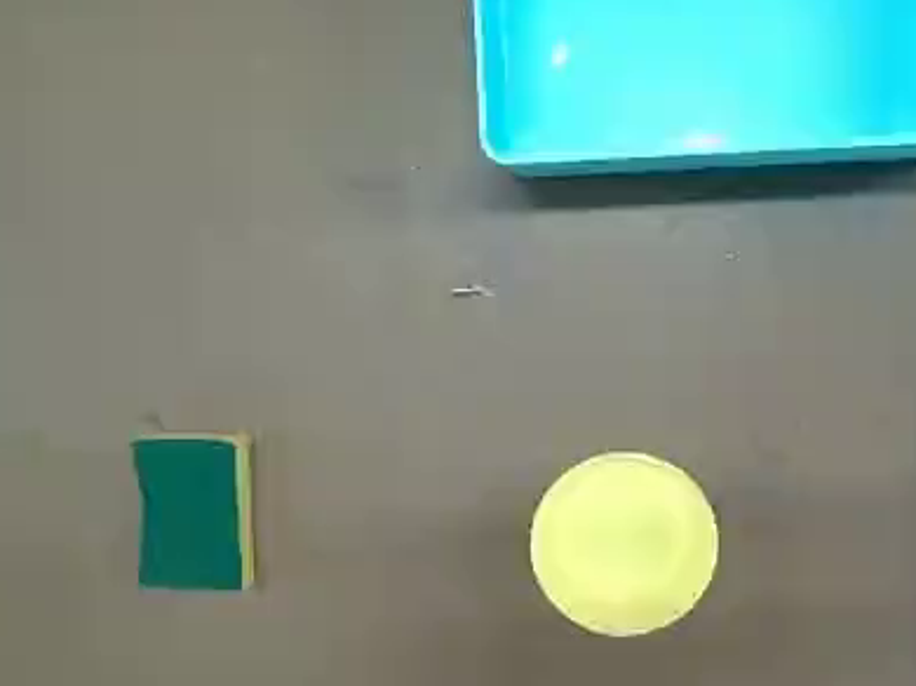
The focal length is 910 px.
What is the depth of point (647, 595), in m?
0.597
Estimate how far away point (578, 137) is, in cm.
57.7
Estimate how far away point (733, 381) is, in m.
0.603
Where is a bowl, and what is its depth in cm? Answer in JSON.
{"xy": [623, 546], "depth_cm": 60.0}
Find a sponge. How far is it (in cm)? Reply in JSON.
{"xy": [191, 510], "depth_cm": 61.4}
